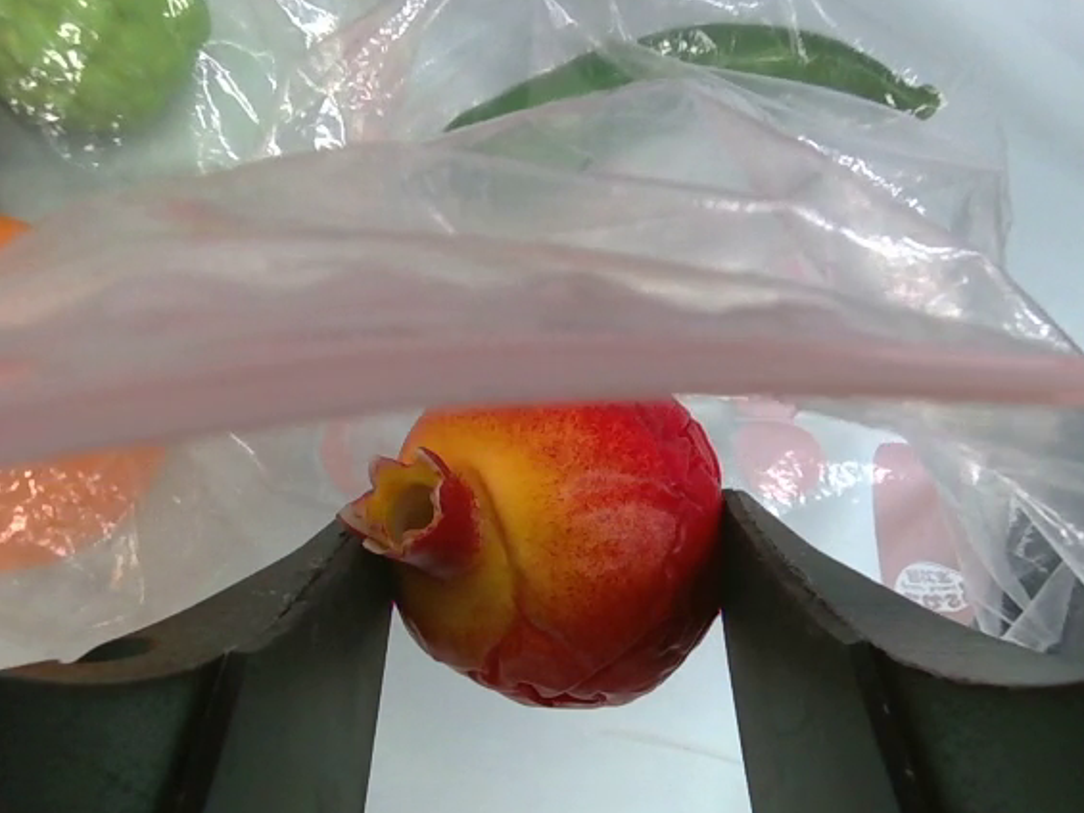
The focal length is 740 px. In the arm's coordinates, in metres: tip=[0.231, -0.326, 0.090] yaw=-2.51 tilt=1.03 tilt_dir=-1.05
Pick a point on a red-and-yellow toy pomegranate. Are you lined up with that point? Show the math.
Red-and-yellow toy pomegranate: pixel (555, 551)
Where the gripper would land if it went straight down: (556, 503)
Offset right in the image ≈ -0.006 m
Offset up in the image ≈ -0.008 m
Image right, in the arm's axes = (cos(yaw), sin(yaw)) = (cos(-2.51), sin(-2.51)) = (-0.807, -0.590)
Image up, in the arm's axes = (-sin(yaw), cos(yaw)) = (0.590, -0.807)
Move = offset right · image right + offset up · image up = -0.006 · (-0.807, -0.590) + (-0.008) · (0.590, -0.807) = (0.000, 0.010) m
Target = tip + move = (0.231, -0.326) + (0.000, 0.010) = (0.231, -0.316) m
Length of the move = √(0.000² + 0.010²) = 0.010 m
Lined up (within 0.02 m)? 0.010 < 0.02, so yes
